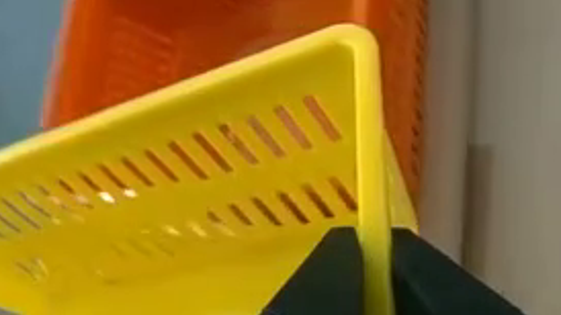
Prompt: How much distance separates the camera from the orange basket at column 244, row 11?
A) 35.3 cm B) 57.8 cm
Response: A

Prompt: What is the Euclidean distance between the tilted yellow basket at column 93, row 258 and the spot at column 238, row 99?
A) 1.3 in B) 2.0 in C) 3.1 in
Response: C

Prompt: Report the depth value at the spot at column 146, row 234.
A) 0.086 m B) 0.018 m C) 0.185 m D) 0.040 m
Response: C

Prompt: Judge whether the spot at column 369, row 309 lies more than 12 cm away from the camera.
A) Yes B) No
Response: B

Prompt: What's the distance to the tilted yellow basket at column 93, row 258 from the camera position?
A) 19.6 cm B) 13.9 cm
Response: A

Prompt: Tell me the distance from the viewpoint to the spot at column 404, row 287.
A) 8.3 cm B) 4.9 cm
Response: A

